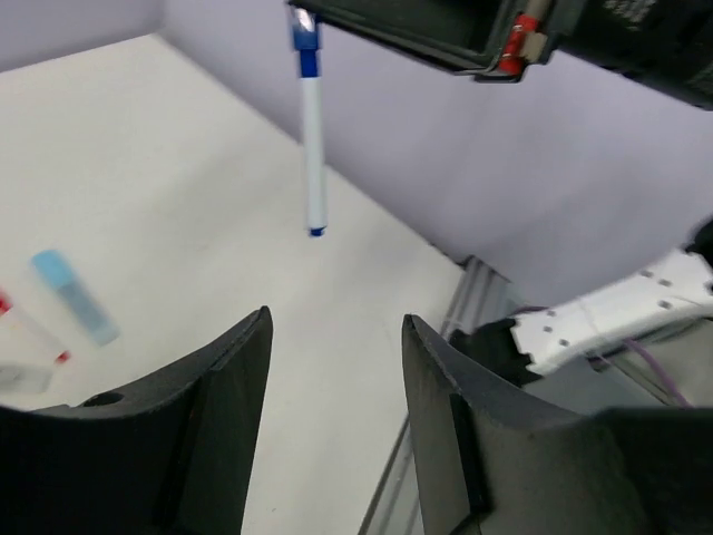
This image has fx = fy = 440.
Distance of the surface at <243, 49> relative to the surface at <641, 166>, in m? 0.662 meters
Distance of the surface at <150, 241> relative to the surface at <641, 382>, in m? 0.908 meters
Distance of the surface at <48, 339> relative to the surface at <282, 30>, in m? 0.570 meters
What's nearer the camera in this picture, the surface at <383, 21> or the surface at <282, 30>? the surface at <383, 21>
